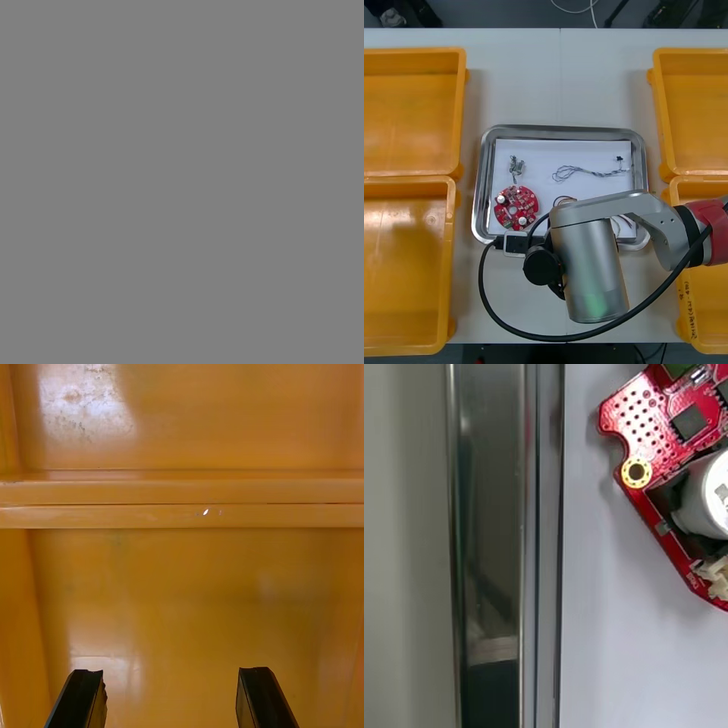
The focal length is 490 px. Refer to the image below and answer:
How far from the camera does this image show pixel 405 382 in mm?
95

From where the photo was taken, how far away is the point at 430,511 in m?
0.10

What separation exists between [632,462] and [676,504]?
0.01m

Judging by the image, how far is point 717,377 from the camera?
10.4 cm

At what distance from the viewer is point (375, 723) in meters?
0.10

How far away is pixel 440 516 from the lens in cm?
10.0

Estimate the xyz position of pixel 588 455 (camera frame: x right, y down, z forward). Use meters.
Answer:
(0.008, -0.018, 0.103)

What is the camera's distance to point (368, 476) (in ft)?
0.31

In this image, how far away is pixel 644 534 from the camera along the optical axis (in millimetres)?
108

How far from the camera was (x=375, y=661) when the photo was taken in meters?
0.10

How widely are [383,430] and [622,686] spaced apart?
76mm

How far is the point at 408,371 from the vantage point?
95 millimetres

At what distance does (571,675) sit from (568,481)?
42 millimetres

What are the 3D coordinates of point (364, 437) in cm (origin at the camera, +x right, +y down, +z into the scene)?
(-3.5, -2.1, 9.5)

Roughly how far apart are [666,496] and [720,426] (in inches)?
0.68

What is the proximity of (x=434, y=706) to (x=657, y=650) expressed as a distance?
0.173 ft

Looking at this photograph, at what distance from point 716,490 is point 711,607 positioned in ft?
0.10

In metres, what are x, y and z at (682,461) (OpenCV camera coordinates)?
(0.027, -0.017, 0.105)
